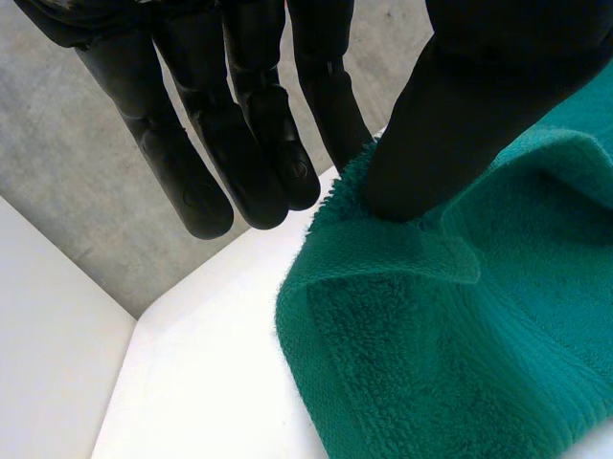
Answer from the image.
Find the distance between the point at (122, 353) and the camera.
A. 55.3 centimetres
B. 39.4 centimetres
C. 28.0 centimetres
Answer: A
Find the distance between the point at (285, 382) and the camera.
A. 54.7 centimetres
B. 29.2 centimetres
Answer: B
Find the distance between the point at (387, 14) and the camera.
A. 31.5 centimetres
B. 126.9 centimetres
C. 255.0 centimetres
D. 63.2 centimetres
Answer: D
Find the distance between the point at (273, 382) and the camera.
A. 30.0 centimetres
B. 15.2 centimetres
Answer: A
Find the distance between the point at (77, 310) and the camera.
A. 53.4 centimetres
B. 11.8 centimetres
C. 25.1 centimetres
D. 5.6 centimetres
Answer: A
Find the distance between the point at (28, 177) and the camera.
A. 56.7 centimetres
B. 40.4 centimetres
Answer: A
